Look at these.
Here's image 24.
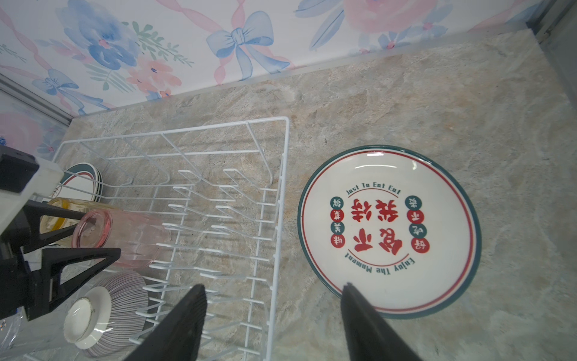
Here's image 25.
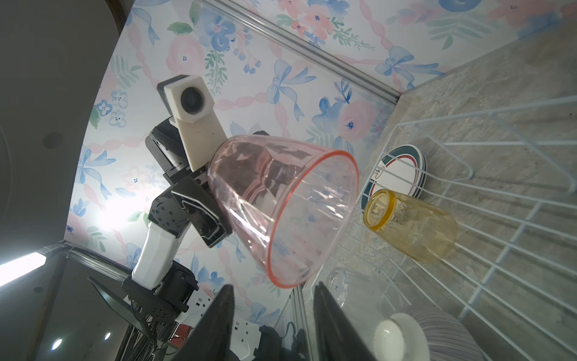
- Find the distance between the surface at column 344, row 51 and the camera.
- 24.7 in
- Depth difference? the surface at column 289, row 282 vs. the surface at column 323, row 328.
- 1.6 in
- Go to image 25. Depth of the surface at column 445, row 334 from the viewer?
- 8.0 in
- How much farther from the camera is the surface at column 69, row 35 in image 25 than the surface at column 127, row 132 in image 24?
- 41.3 in
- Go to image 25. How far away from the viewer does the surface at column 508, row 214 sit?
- 9.7 in
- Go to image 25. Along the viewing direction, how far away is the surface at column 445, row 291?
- 10.9 in
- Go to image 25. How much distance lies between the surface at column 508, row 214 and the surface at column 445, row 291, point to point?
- 4.7 in
